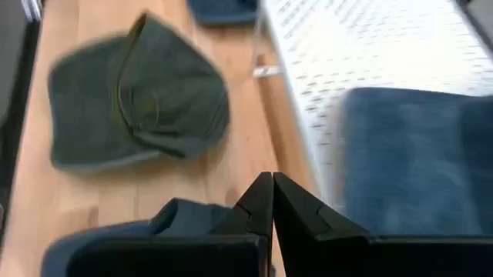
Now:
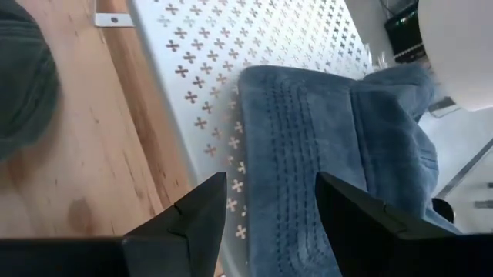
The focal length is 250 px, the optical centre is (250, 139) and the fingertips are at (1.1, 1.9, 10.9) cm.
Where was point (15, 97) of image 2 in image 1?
[209, 119]
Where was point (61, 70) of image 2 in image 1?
[231, 105]
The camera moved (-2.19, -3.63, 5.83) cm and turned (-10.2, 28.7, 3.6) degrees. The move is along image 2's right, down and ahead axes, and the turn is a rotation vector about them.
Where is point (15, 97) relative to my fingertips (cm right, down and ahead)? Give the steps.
Same point in image 1: (209, 119)
Lens distortion: small, but the parallax is too slight for a reliable depth
Depth ~ 19.1 cm
Right of the camera ~ -18.2 cm
Down from the camera ~ -3.2 cm
Offset = (right, down, depth) - fingertips = (-18.2, -3.2, 19.1) - (1.1, 1.9, 10.9) = (-19.3, -5.1, 8.2) cm
Is that point where the fingertips would close? no
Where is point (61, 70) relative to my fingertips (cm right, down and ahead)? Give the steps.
Same point in image 1: (231, 105)
Lens distortion: small
Without the rotation = (231, 105) rotated by (10.2, -28.7, -3.6) degrees = (78, 52)
Shift in y = 52 - 70 = -18 px
Pixels from centre = 52 - 139 = -87 px
Depth = (focal length * move down - pixels from centre * move ahead) / shift = (250 * (-3.63) - (-87) * 5.83) / (-18) = (-907.5 - (-507.21)) / (-18) = -400.29 / (-18) = 22.2 cm
Right of the camera ~ -17.1 cm
Down from the camera ~ -6.2 cm
Offset = (right, down, depth) - fingertips = (-17.1, -6.2, 22.2) - (1.1, 1.9, 10.9) = (-18.2, -8.1, 11.3) cm
Is that point where the fingertips would close? no
